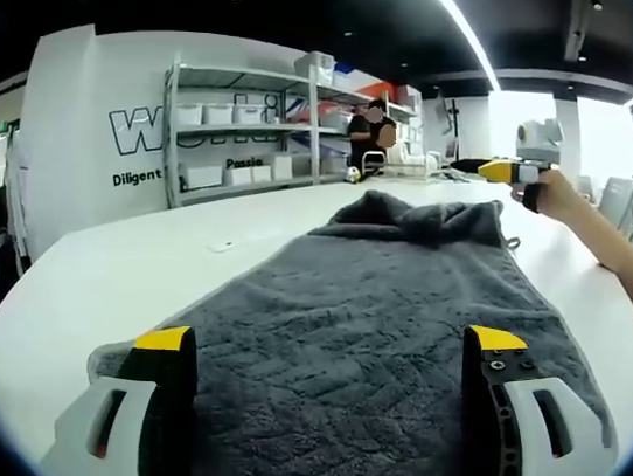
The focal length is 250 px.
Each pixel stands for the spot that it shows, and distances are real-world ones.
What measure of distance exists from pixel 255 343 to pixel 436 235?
0.290 m

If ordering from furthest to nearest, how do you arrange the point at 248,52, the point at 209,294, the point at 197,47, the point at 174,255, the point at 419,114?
the point at 419,114 → the point at 248,52 → the point at 197,47 → the point at 174,255 → the point at 209,294

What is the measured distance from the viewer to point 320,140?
340.4 cm

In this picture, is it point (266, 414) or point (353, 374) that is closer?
point (266, 414)

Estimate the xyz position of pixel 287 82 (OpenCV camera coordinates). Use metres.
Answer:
(-0.345, -1.751, 2.398)

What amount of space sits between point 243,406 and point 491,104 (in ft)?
23.244

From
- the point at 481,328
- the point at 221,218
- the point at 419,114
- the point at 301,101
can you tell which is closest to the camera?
the point at 481,328

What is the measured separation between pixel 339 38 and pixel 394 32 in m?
0.861

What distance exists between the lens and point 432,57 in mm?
3408

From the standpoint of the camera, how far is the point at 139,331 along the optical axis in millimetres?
173

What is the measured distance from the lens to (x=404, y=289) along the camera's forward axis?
22.8 centimetres

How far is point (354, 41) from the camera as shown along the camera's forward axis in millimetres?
2867

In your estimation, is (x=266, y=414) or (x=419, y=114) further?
(x=419, y=114)

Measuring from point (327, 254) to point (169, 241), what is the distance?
333 mm

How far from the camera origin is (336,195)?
35.50 inches

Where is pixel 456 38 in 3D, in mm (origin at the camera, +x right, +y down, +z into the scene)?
(2272, -3254, 2558)

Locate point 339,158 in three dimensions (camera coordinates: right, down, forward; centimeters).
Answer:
(32.1, -113.2, 339.8)

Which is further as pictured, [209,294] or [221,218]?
[221,218]

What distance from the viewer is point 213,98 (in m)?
2.279

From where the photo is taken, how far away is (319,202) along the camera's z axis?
766mm

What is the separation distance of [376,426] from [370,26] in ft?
12.938

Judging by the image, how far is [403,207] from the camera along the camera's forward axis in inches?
14.80

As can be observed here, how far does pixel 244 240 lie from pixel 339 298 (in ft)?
0.851
